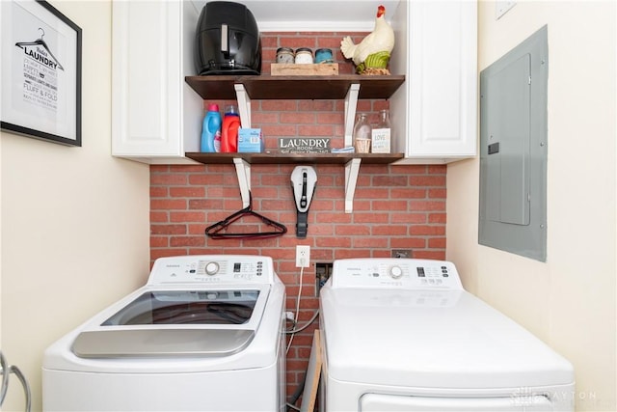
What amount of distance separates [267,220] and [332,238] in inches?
15.3

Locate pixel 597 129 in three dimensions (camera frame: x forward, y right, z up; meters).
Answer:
(1.02, 0.80, 0.21)

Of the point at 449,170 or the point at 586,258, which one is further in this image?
the point at 449,170

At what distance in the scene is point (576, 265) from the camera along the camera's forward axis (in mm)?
1105

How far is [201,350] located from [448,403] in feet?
2.37

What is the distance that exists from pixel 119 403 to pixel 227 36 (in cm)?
148

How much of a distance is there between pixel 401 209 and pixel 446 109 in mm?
667

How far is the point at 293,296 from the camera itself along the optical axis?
2.15m

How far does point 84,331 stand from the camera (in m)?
1.25

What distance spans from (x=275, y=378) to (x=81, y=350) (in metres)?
0.60

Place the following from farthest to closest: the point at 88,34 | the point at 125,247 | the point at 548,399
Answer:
the point at 125,247 > the point at 88,34 > the point at 548,399

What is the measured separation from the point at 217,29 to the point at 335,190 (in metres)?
1.02

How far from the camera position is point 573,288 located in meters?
1.12

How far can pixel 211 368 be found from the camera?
1.09 meters

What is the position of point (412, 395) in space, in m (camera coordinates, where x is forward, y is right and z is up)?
(1.03, 0.29, -0.53)

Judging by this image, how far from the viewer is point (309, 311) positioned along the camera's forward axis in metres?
2.16

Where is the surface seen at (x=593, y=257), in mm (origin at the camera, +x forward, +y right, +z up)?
(1037, 801, -144)

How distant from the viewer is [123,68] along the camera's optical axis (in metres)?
1.67

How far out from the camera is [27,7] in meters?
1.17

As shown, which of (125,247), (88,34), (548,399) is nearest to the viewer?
(548,399)

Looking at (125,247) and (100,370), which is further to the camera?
(125,247)

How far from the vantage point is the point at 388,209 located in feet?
7.03
